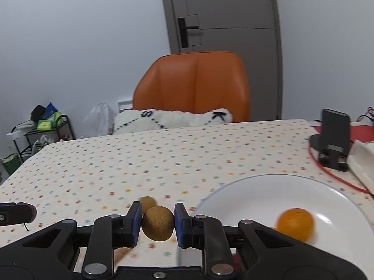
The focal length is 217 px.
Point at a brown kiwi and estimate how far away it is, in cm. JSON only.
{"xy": [158, 223], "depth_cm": 12.2}
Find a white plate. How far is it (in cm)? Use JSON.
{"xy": [254, 193], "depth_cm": 23.8}
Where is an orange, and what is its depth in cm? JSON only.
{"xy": [295, 224], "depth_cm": 17.0}
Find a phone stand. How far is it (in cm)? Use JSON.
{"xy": [333, 141], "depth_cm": 29.2}
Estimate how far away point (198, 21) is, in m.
1.373
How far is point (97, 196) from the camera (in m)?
0.330
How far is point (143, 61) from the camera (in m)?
1.583
